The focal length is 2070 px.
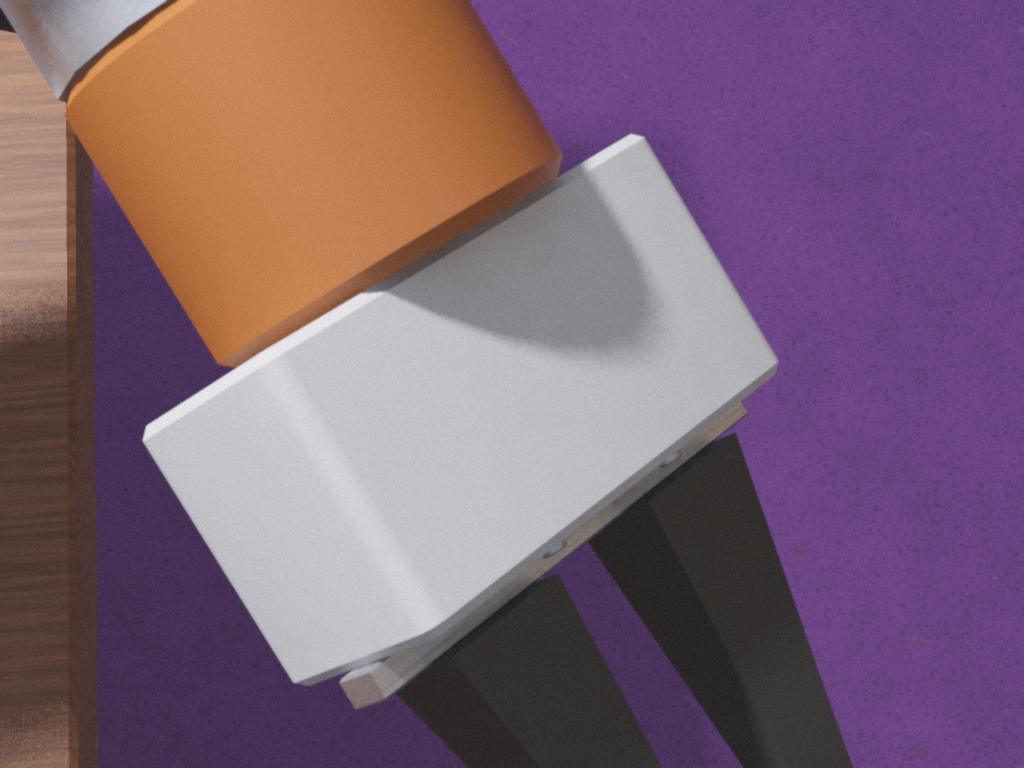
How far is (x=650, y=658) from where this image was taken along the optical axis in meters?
1.142

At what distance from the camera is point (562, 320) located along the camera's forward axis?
36.1 centimetres

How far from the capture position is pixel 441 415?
13.33 inches

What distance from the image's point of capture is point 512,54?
126.2 centimetres

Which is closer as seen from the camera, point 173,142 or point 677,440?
point 173,142

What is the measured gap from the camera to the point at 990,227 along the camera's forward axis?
1.229 meters

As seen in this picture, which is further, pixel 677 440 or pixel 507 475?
pixel 677 440

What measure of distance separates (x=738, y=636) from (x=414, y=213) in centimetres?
10.5

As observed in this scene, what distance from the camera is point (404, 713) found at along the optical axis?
1131 millimetres

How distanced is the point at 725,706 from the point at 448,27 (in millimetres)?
136

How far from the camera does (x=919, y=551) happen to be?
3.819 feet

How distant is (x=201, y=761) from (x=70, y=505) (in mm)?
637

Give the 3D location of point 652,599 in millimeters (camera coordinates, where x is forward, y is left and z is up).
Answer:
(388, -26, -40)

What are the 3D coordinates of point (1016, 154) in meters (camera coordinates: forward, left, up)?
(1.245, -0.303, 0.138)

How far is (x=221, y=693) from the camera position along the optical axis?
3.718ft

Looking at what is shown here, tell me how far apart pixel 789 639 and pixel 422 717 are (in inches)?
3.03

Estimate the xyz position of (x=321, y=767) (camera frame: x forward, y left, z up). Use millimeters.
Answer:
(1121, 103, -208)

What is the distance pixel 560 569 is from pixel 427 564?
2.738ft

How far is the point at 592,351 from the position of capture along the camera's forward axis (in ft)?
1.190

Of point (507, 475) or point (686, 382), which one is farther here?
point (686, 382)

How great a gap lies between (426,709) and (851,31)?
3.218 feet
